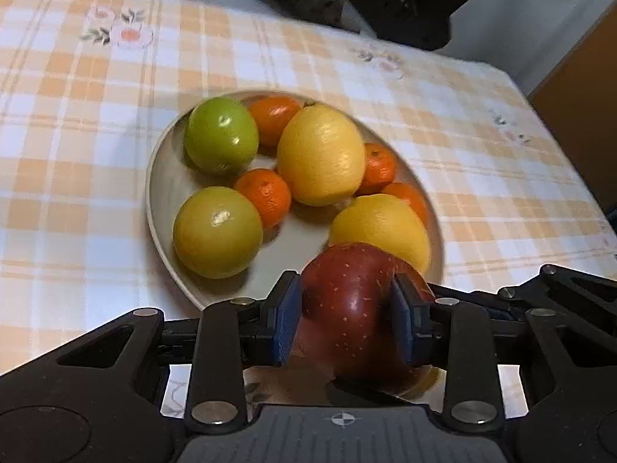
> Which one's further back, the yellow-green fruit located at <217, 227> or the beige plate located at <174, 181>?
the beige plate
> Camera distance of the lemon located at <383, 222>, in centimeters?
24.1 centimeters
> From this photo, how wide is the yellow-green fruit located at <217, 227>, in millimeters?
44 millimeters
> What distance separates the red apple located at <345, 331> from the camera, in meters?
0.142 meters
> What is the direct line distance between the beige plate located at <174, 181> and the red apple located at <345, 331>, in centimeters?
14.8 centimeters
